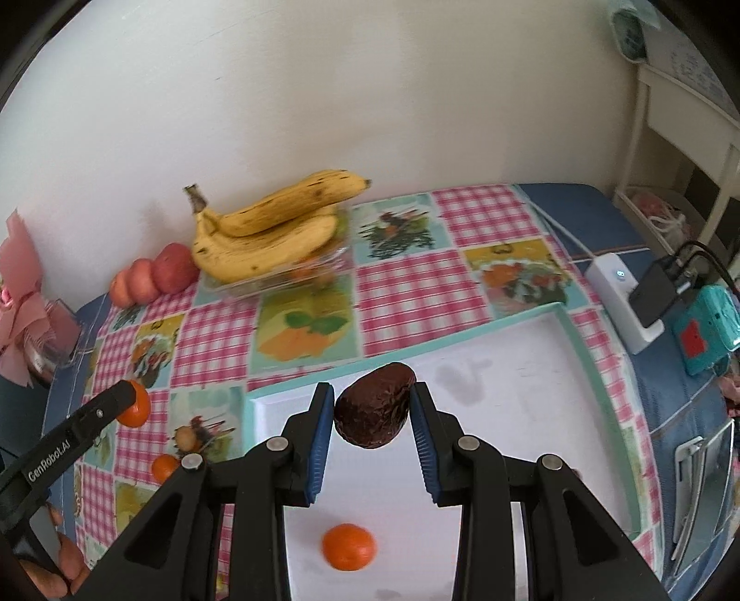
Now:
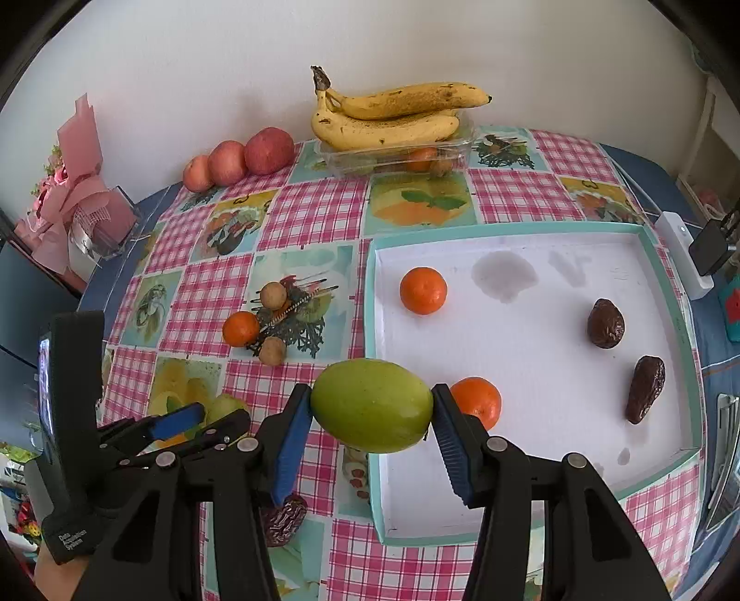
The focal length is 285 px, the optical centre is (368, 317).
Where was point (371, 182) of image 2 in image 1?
[260, 304]
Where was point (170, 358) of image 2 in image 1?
[124, 483]
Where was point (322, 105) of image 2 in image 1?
[199, 231]
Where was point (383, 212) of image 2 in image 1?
[267, 346]
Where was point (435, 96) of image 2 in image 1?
[305, 199]
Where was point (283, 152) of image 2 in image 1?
[185, 271]
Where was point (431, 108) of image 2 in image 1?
[304, 212]
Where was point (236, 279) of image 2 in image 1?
[159, 415]
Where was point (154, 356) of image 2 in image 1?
[111, 478]
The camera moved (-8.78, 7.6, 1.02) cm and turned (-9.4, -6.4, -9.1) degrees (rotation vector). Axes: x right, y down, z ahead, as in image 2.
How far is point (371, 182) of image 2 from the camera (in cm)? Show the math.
Match in image 1: (260, 304)
Lens distortion: too large to triangulate
Depth by eye: about 31.4 cm
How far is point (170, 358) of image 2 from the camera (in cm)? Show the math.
Match in image 1: (124, 483)
Lens distortion: too large to triangulate
Depth by eye: about 26.6 cm
